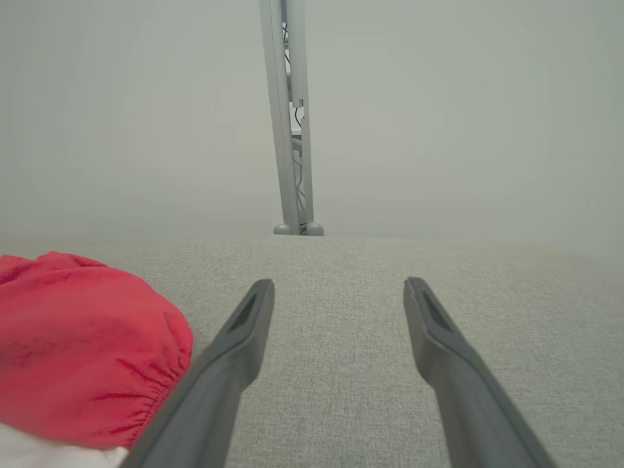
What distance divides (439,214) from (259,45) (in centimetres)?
48.9

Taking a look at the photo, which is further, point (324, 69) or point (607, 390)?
point (324, 69)

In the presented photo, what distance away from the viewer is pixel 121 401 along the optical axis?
0.487 ft

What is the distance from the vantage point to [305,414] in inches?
7.42

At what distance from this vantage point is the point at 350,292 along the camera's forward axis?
297 mm

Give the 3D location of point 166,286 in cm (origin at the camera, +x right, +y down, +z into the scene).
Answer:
(-14.0, 5.1, 31.6)

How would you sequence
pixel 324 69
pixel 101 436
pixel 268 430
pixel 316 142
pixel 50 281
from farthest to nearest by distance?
1. pixel 316 142
2. pixel 324 69
3. pixel 50 281
4. pixel 268 430
5. pixel 101 436

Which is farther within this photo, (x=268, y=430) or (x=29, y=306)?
(x=29, y=306)

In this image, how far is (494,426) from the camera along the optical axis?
0.055m

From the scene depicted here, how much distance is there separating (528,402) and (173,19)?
2.462 feet

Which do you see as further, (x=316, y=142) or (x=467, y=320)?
(x=316, y=142)

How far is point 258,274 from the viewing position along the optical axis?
13.08 inches

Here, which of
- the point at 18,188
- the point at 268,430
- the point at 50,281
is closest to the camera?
the point at 268,430

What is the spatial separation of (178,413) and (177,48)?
717 millimetres

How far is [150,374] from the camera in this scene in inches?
6.30

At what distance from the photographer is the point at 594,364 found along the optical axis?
0.693 feet

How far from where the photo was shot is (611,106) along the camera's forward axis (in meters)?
0.562

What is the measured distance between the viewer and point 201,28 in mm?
611

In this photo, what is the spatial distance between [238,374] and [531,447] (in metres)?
0.062

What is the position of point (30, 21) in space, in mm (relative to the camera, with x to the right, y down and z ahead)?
(-525, -396, 635)

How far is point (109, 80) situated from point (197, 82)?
0.176 meters

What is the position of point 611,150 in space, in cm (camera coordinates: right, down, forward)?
(58.8, -16.7, 59.2)

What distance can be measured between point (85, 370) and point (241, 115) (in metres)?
0.591
